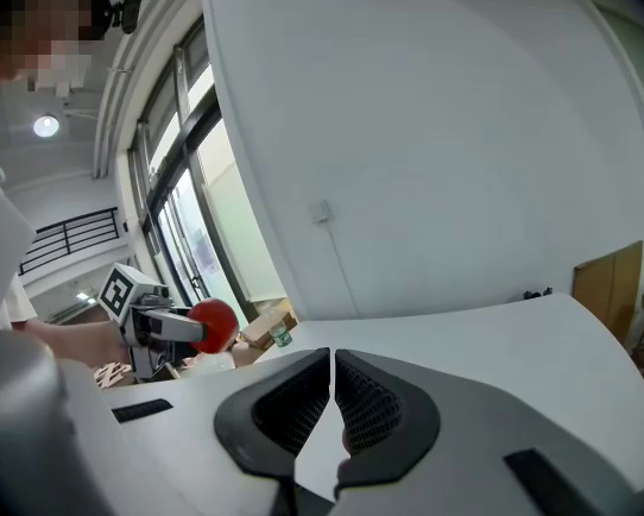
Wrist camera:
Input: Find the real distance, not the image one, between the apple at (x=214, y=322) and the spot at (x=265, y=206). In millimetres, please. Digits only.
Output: 761
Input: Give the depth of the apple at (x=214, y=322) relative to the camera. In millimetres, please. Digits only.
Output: 207
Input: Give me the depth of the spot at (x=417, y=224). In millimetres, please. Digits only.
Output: 610
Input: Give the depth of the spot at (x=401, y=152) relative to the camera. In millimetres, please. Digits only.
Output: 562
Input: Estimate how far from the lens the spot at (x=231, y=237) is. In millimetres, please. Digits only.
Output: 1531
